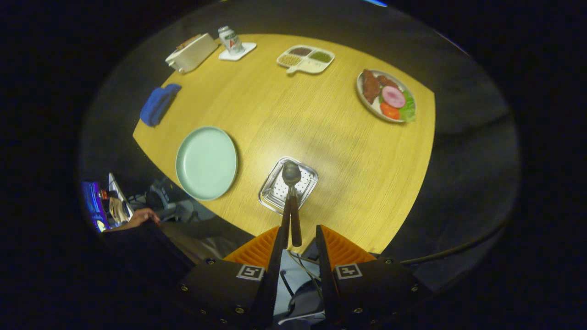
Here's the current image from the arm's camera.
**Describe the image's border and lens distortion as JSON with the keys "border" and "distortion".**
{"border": "black", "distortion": "fisheye"}

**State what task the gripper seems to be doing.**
handling a spoon at a table

**Find the distance between the divided dish at column 306, row 58 and the camera. I need it in metres.**
0.338 m

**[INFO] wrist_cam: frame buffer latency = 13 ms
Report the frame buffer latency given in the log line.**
13 ms

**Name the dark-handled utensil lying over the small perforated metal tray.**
a spoon

